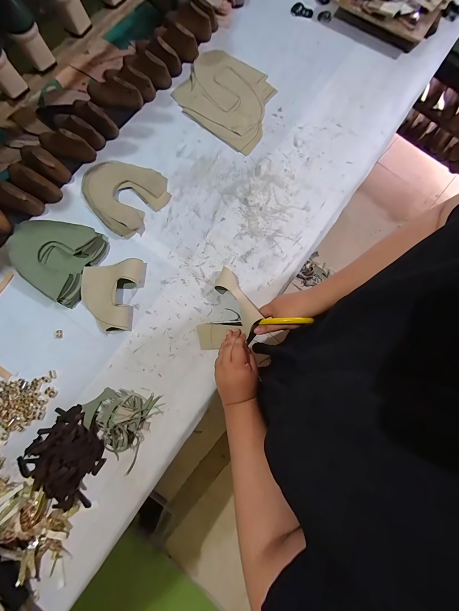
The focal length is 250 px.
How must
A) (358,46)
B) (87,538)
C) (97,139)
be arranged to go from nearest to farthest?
(87,538) → (97,139) → (358,46)

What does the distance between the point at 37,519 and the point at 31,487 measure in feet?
0.182

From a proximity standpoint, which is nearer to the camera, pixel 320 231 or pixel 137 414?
pixel 137 414

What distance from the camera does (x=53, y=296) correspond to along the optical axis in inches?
20.71

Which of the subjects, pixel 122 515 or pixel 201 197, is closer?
pixel 122 515

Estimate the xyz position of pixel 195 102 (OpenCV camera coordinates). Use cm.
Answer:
(-8.9, -52.4, 64.8)

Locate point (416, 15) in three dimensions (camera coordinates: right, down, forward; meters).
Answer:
(0.488, -0.757, 0.655)

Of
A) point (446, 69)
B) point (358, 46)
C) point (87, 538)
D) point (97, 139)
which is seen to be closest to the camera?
point (87, 538)

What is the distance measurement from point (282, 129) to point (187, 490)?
148.2 centimetres

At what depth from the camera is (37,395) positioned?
0.511 metres

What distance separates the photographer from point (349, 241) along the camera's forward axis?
4.775 feet

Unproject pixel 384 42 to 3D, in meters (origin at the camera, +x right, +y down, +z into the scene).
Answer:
(0.423, -0.721, 0.687)

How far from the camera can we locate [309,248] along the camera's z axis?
0.579 meters

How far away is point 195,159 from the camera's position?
0.630m

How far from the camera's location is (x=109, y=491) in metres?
0.477

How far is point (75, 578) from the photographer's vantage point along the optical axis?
45.5 centimetres

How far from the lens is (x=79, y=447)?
480mm

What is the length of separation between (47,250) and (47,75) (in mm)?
381

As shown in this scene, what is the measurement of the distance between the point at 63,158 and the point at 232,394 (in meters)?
0.671

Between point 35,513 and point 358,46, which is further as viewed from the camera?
point 358,46

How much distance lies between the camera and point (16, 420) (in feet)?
1.647

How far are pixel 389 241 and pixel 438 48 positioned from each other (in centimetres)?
78.7

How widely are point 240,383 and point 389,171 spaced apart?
163.3 centimetres
